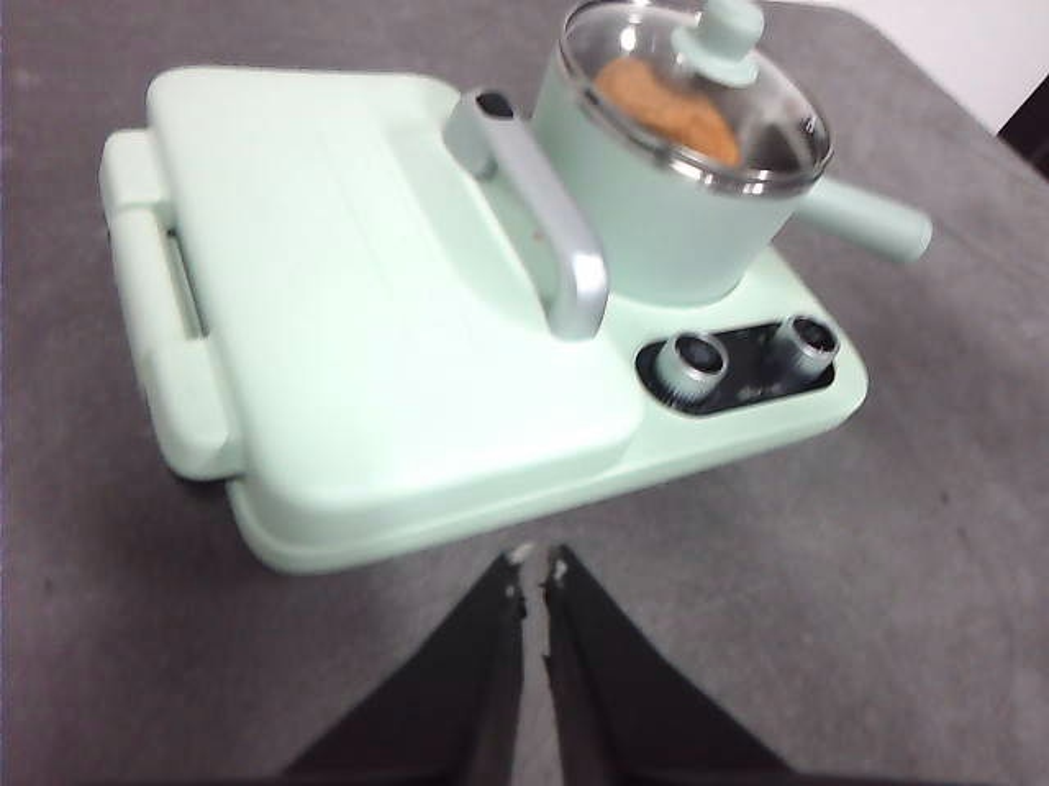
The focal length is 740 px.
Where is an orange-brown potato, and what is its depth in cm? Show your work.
Position in the image: (661, 105)
Edge pixels: (603, 69), (738, 150)
Size in the image = √((738 − 603)² + (150 − 69)²) = 157 px
Real size ≈ 8.1 cm
Depth = focal length × real size / size in the image = 740 × 8.1 / 157 = 38.2 cm
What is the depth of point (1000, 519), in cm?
48.0
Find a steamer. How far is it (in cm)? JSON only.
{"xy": [658, 221], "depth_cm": 36.7}
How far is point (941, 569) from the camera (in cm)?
44.0
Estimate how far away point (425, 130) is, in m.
0.393
